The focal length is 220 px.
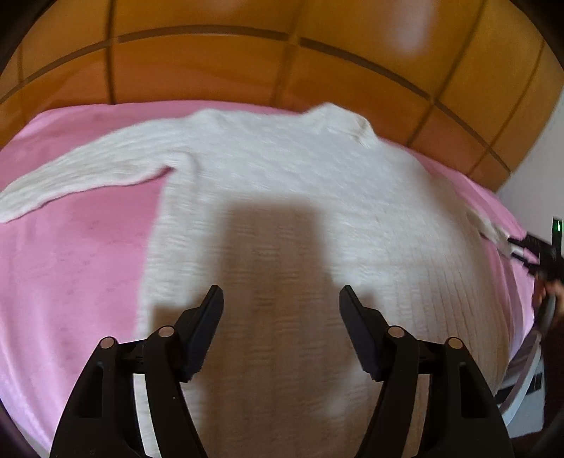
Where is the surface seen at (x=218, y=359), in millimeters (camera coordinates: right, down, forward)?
(-39, 76, 115)

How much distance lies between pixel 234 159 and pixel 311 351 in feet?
0.64

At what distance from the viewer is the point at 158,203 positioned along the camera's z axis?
17.3 cm

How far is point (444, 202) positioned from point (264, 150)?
0.31m

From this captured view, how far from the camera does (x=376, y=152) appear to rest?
32.3 cm

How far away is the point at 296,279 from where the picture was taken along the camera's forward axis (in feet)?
0.53

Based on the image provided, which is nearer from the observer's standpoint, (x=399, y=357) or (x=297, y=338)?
(x=399, y=357)

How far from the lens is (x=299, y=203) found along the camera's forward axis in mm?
205

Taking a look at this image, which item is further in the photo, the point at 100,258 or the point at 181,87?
the point at 181,87

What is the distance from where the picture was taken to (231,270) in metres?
0.15

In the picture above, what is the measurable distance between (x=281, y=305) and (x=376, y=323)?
78mm

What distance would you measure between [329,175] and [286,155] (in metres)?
0.06

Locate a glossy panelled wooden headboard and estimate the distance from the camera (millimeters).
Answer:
(211,63), 313 millimeters

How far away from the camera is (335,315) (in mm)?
150

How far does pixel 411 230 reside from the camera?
0.745 feet

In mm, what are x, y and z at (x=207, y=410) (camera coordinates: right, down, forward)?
(-44, 104, 93)

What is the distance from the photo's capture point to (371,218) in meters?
0.22

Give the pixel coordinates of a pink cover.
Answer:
(71, 264)

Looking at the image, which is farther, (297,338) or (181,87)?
(181,87)
